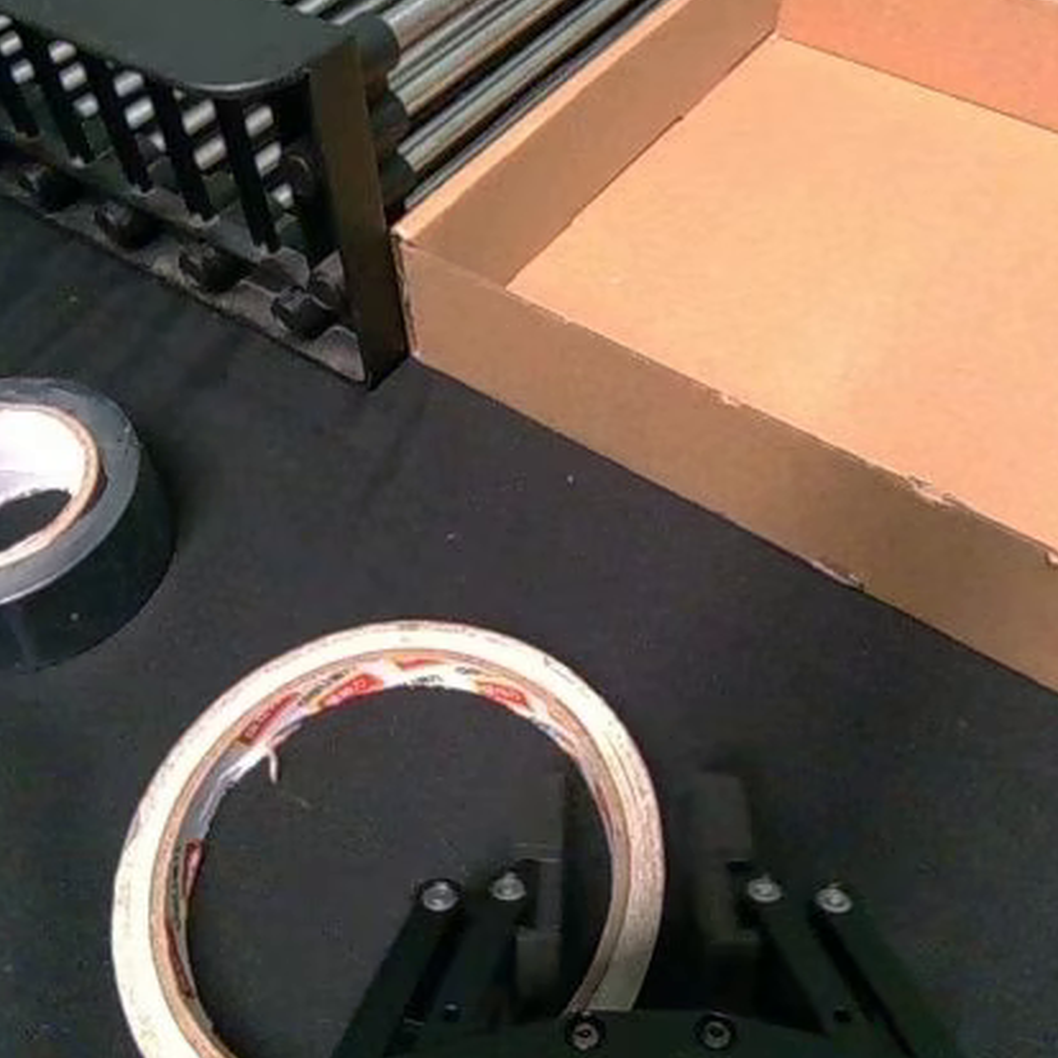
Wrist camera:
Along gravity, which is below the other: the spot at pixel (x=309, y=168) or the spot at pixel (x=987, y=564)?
The spot at pixel (x=987, y=564).
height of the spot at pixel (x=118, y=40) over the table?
87 mm.
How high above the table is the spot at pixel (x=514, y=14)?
62 mm.
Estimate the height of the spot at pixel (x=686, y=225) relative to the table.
0 mm.
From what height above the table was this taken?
183 mm.
